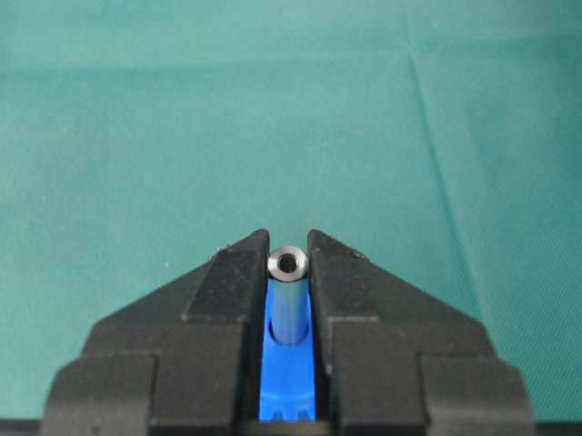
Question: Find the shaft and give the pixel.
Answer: [288, 289]

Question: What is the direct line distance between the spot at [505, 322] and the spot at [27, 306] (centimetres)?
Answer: 20.5 centimeters.

